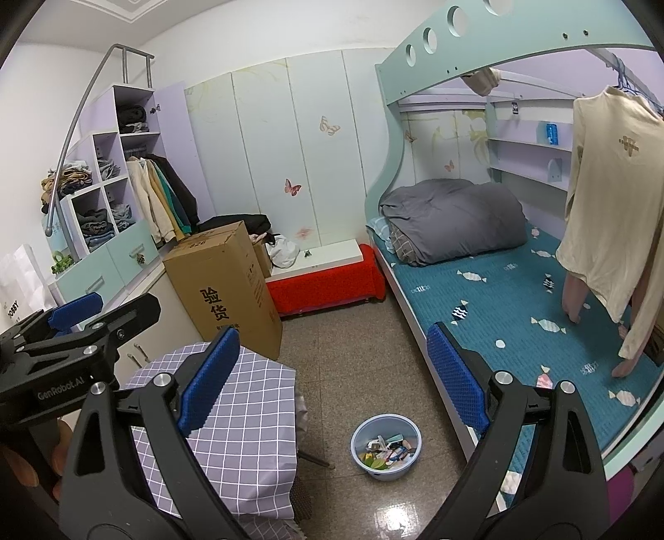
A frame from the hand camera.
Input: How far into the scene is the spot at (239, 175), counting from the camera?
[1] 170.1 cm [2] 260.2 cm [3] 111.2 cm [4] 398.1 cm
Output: [1]
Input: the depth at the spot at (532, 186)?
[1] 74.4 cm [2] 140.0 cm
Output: [2]
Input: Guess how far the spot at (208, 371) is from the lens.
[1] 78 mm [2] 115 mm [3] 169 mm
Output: [1]
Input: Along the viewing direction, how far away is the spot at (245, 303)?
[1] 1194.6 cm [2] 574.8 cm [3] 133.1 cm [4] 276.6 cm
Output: [3]
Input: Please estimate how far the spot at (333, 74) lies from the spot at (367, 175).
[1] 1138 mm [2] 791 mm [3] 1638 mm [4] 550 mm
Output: [2]
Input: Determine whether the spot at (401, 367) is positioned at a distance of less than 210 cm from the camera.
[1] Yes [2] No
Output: [1]
